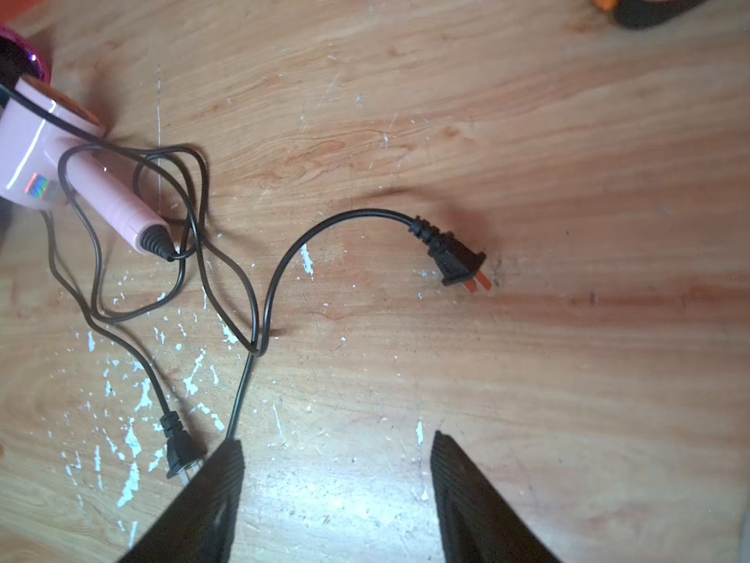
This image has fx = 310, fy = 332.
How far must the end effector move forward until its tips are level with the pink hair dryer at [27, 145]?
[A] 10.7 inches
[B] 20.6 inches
[A]
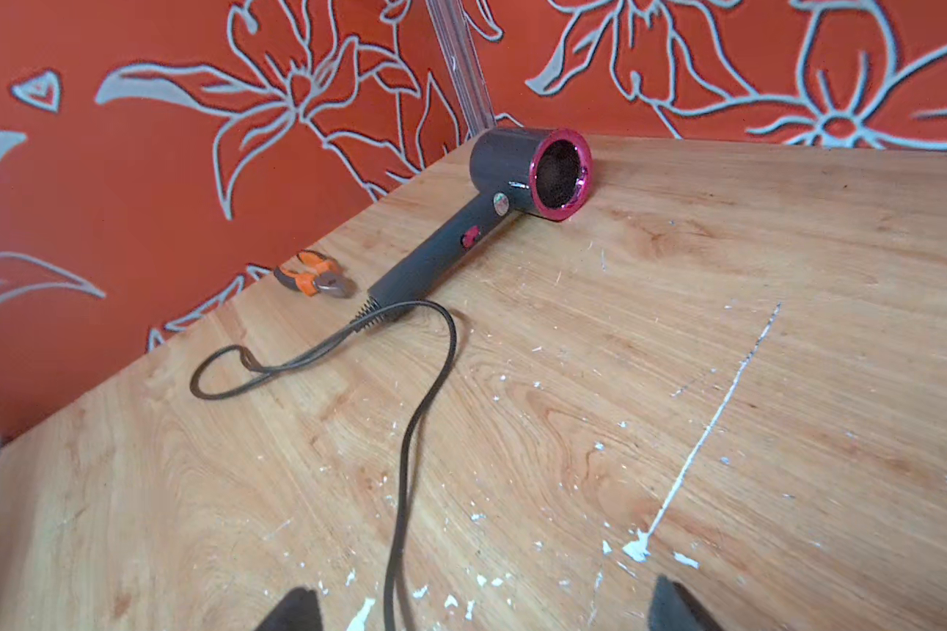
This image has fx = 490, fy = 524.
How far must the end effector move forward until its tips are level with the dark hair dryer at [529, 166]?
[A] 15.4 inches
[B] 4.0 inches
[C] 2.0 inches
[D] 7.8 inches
[A]
